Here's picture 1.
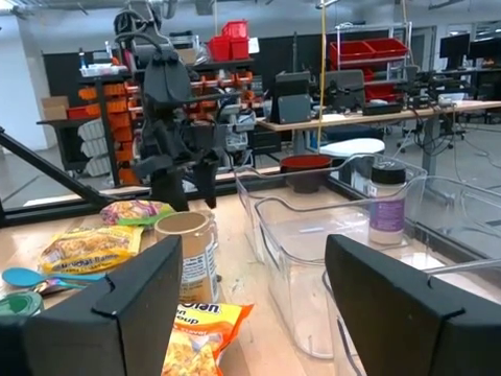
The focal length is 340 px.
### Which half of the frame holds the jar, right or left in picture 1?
Right.

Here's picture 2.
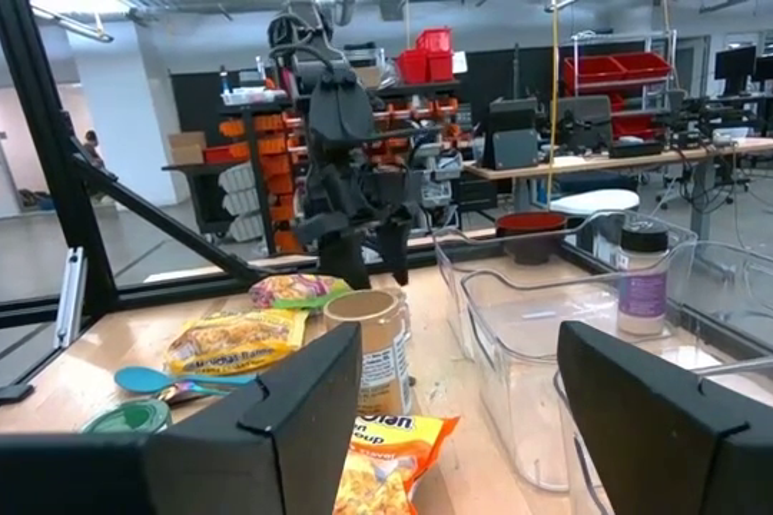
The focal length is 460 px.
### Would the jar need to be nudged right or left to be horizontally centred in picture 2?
Left.

